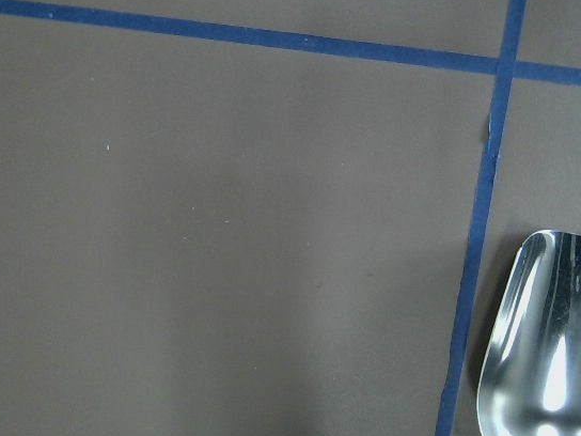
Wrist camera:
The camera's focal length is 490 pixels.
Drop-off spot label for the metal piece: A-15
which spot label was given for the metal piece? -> A-15
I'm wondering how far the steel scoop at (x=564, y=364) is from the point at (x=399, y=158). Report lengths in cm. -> 16.1 cm
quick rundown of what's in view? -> A mostly bare, dull grey surface marked with blue lines that cross near the top right. A shiny, curved metal object that looks like a scoop comes in from the right edge, only partly in frame.
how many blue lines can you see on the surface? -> Two blue lines.
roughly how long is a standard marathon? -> About 42.2 km.
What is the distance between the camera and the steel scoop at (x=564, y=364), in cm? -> 29.4 cm
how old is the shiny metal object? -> Can't tell its age from a photo.
